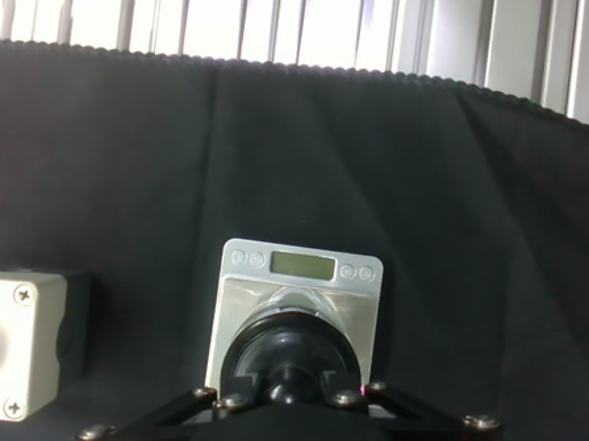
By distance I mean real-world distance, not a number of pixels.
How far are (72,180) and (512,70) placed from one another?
30.7cm

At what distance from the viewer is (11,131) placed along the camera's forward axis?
0.405m

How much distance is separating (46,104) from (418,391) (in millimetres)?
317

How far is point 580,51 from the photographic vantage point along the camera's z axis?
1.322 ft

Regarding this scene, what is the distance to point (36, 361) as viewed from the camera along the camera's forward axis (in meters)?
0.323

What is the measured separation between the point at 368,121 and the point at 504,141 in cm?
9.1

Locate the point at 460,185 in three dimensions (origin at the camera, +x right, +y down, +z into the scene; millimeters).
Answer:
(112, -23, 398)

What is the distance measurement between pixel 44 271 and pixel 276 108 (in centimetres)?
18.2

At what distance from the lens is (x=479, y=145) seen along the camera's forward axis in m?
0.398

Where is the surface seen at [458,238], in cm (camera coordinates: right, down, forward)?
(11.0, 1.2, 39.8)

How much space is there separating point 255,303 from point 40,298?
0.131 metres

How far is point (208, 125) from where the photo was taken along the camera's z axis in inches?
15.85

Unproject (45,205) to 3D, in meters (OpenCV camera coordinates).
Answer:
(-0.168, -0.010, 0.404)

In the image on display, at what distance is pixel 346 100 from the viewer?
1.314ft

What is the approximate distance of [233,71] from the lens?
40.3 cm

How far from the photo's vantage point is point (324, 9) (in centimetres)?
40.4

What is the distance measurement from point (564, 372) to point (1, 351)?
0.346 meters

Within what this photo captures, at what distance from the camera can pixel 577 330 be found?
0.397 m
